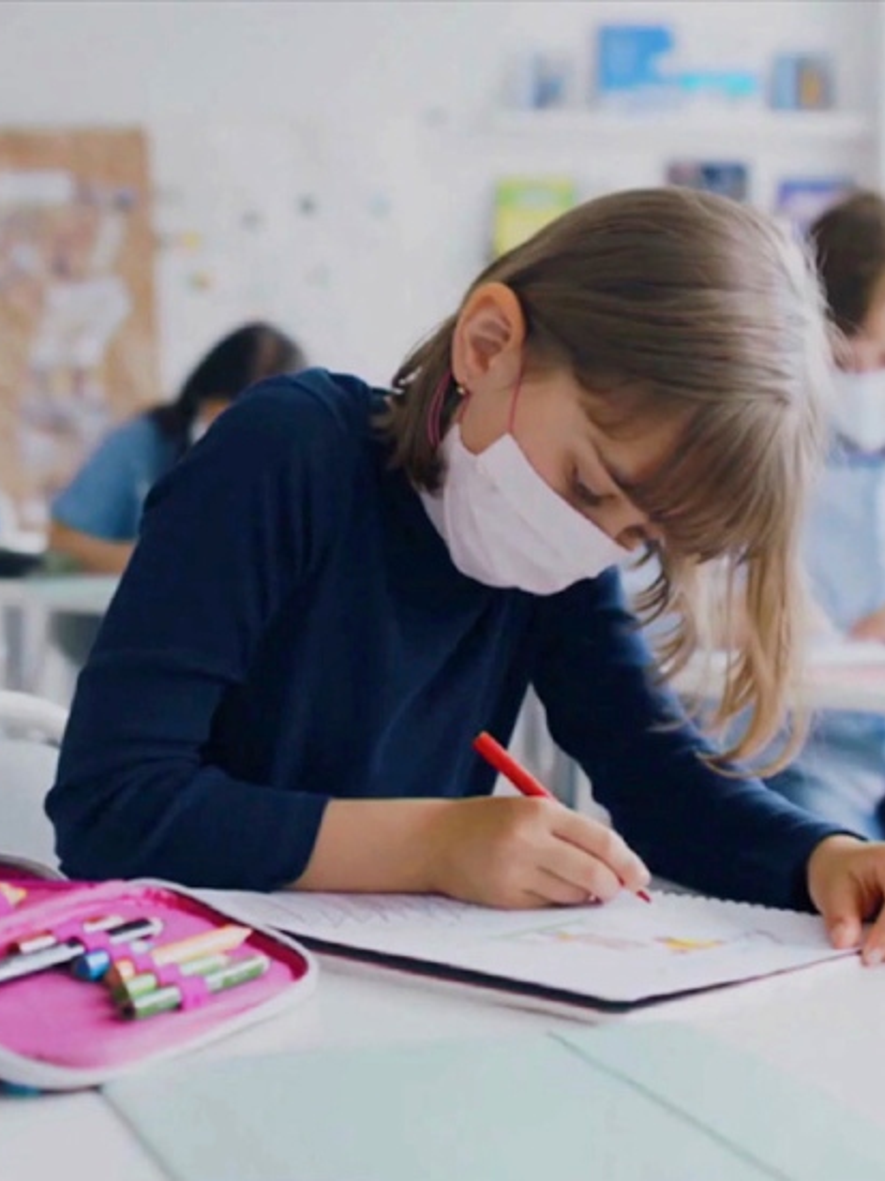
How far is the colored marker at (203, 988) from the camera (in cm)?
75.6
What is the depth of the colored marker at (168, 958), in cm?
77.7
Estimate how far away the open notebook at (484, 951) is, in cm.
89.1
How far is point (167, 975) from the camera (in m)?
0.726
